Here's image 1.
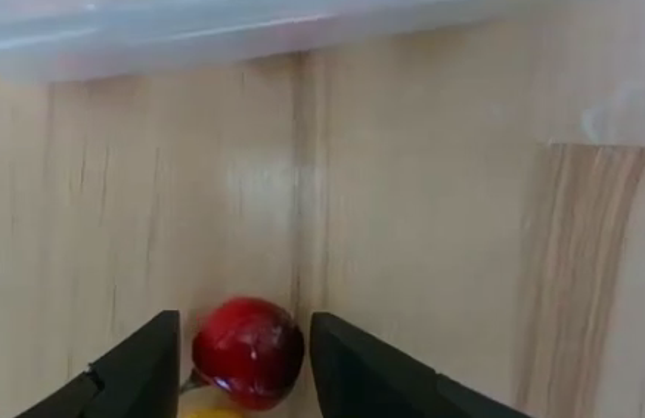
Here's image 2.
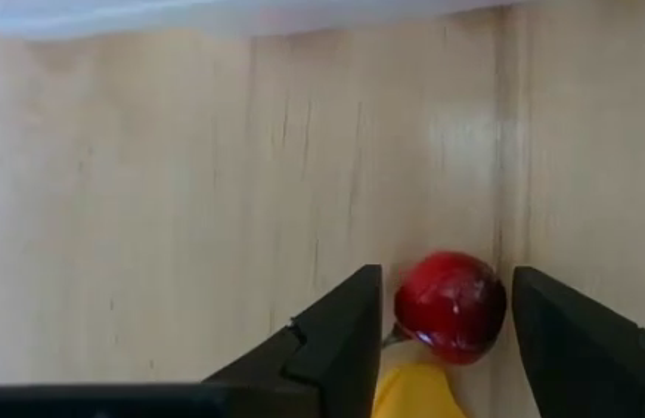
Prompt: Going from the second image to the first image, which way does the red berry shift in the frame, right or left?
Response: left

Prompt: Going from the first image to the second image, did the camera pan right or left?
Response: left

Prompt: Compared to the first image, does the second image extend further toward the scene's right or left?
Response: left

